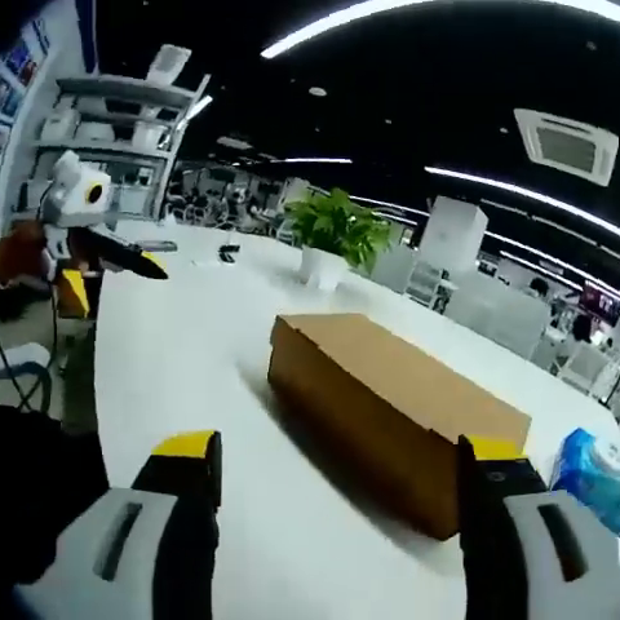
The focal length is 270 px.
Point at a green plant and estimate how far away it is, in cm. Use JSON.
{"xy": [332, 225], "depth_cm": 78.5}
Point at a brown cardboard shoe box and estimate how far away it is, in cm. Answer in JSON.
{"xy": [381, 406], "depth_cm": 21.8}
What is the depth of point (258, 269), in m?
0.90
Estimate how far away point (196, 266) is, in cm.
71.4
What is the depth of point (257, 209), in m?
5.04
